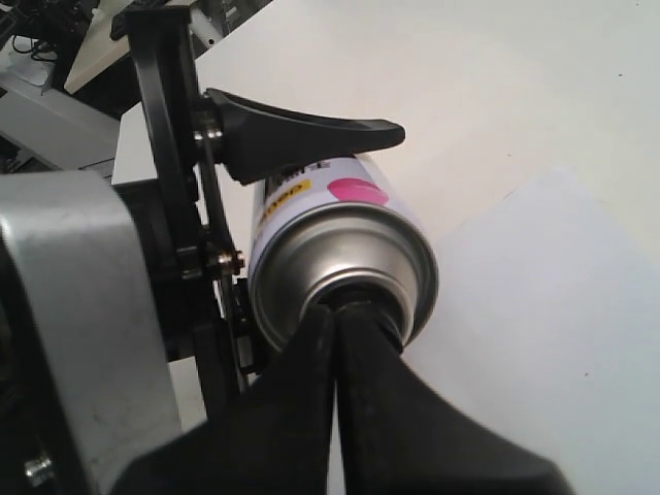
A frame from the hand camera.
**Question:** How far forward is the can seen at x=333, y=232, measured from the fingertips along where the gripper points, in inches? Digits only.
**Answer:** 1.6

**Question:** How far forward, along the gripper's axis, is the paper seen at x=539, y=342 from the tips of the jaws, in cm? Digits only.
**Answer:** 11.6

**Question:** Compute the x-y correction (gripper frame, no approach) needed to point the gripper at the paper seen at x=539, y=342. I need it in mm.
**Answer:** right 104, down 69

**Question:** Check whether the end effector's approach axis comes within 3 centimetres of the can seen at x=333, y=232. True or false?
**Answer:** True

